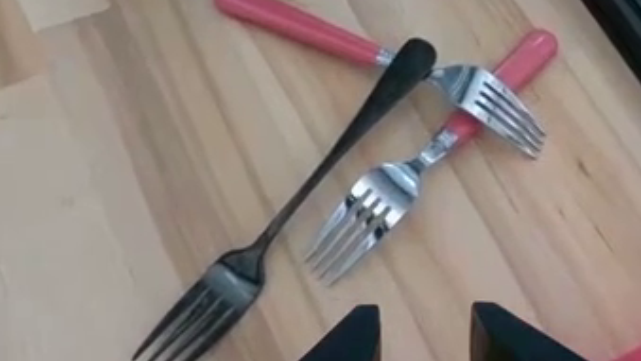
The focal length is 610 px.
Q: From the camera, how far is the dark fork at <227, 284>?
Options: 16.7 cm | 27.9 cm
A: 27.9 cm
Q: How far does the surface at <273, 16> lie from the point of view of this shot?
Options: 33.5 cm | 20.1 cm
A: 33.5 cm
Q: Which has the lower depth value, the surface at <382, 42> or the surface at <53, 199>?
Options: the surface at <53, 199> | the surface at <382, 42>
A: the surface at <53, 199>
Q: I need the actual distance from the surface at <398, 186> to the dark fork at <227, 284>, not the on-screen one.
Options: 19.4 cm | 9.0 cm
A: 9.0 cm
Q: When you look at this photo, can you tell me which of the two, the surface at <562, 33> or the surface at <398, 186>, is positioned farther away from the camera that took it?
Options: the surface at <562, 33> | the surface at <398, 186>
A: the surface at <562, 33>
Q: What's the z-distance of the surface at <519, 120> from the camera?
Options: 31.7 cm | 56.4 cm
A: 31.7 cm
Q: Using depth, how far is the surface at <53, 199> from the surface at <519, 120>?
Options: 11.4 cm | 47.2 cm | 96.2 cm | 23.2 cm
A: 23.2 cm
